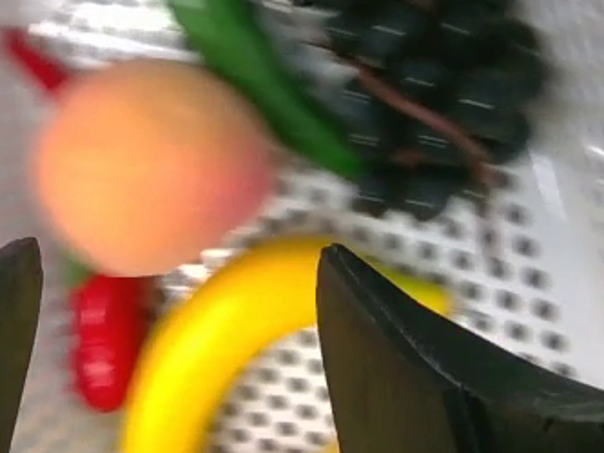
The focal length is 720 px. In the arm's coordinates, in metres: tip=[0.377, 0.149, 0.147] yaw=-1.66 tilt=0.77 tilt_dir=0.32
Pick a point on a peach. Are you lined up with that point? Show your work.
Peach: at (151, 156)
Going straight down, the gripper lands at: (279, 186)
Gap right in the image ≈ -0.031 m
Gap up in the image ≈ 0.011 m
Image right, in the arm's axes = (cos(yaw), sin(yaw)) = (cos(-1.66), sin(-1.66)) = (-0.089, -0.996)
Image up, in the arm's axes = (-sin(yaw), cos(yaw)) = (0.996, -0.089)
Move = gap right × image right + gap up × image up = -0.031 × (-0.089, -0.996) + 0.011 × (0.996, -0.089) = (0.014, 0.030) m
New position = tip + move = (0.377, 0.149) + (0.014, 0.030) = (0.391, 0.179) m
Distance to move = √(0.014² + 0.030²) = 0.033 m
Lined up (within 0.02 m)? 0.033 ≥ 0.02, so no
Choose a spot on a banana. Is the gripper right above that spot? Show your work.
Banana: at (254, 301)
Going straight down, the gripper lands at: (279, 186)
Gap right in the image ≈ -0.012 m
Gap up in the image ≈ -0.044 m
Image right, in the arm's axes = (cos(yaw), sin(yaw)) = (cos(-1.66), sin(-1.66)) = (-0.089, -0.996)
Image up, in the arm's axes = (-sin(yaw), cos(yaw)) = (0.996, -0.089)
Move = gap right × image right + gap up × image up = -0.012 × (-0.089, -0.996) + (-0.044) × (0.996, -0.089) = (-0.043, 0.016) m
New position = tip + move = (0.377, 0.149) + (-0.043, 0.016) = (0.334, 0.165) m
Distance to move = √((-0.043)² + 0.016²) = 0.046 m
Lined up (within 0.02 m)? 0.046 ≥ 0.02, so no
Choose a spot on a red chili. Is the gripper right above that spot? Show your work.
Red chili: at (106, 303)
Going straight down, the gripper lands at: (279, 186)
Gap right in the image ≈ -0.072 m
Gap up in the image ≈ -0.055 m
Image right, in the arm's axes = (cos(yaw), sin(yaw)) = (cos(-1.66), sin(-1.66)) = (-0.089, -0.996)
Image up, in the arm's axes = (-sin(yaw), cos(yaw)) = (0.996, -0.089)
Move = gap right × image right + gap up × image up = -0.072 × (-0.089, -0.996) + (-0.055) × (0.996, -0.089) = (-0.048, 0.077) m
New position = tip + move = (0.377, 0.149) + (-0.048, 0.077) = (0.329, 0.226) m
Distance to move = √((-0.048)² + 0.077²) = 0.091 m
Lined up (within 0.02 m)? 0.091 ≥ 0.02, so no
